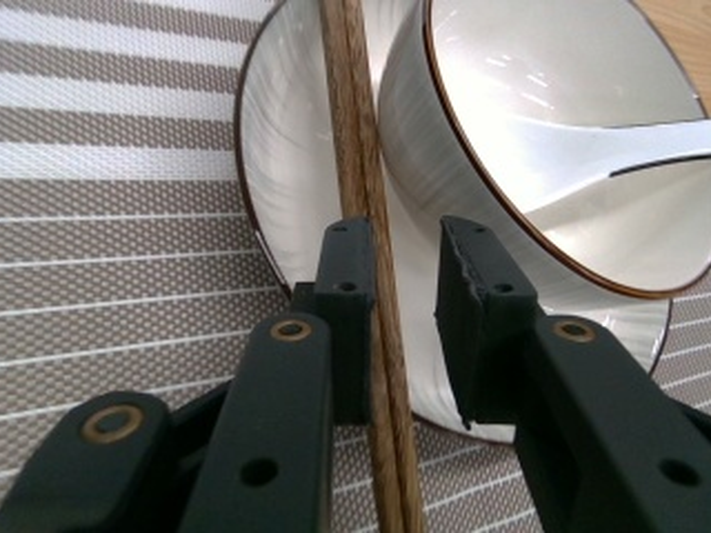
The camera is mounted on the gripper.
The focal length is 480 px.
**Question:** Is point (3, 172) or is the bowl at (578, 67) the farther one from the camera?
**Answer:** the bowl at (578, 67)

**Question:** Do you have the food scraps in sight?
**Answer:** no

